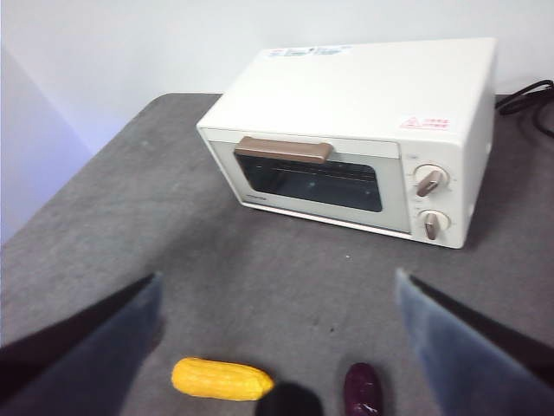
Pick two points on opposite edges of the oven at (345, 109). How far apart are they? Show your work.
True size: about 26.5 cm
Edges: (342, 225), (347, 45)
Apparent size = sqrt((347 - 342)^2 + (225 - 45)^2) = 180 px
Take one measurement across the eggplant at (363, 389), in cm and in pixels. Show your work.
True size: about 4.2 cm
Edges: (343, 389), (382, 389)
Apparent size = 382 - 343 = 39 px
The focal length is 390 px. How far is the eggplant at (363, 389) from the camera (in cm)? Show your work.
Distance = focal length * true size / apparent size = 390 * 4.2 / 39 = 42.0 cm
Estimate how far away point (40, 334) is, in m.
0.087
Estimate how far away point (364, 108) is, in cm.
46.6
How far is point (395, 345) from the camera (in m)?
0.475
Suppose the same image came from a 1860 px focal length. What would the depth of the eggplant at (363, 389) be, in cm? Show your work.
Distance = focal length * true size / apparent size = 1860 * 4.2 / 39 = 200.3 cm
